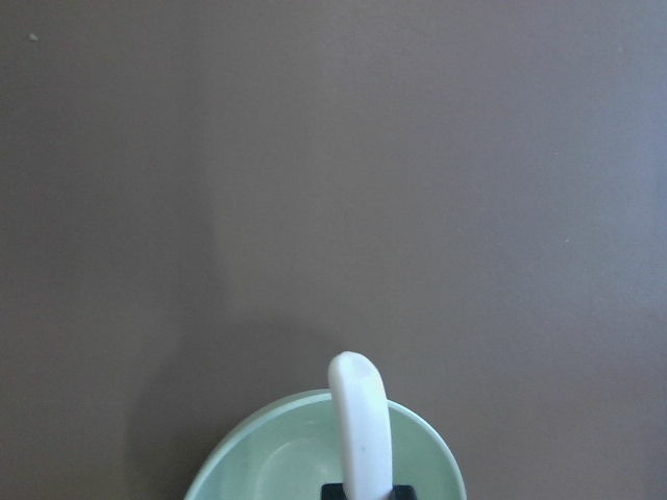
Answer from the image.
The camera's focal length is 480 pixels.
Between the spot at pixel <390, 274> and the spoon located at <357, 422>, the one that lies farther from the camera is the spot at pixel <390, 274>.
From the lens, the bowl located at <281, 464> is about 9.9 in away.
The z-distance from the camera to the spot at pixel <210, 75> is 9.7 in.
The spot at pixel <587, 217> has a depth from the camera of 12.1 in.
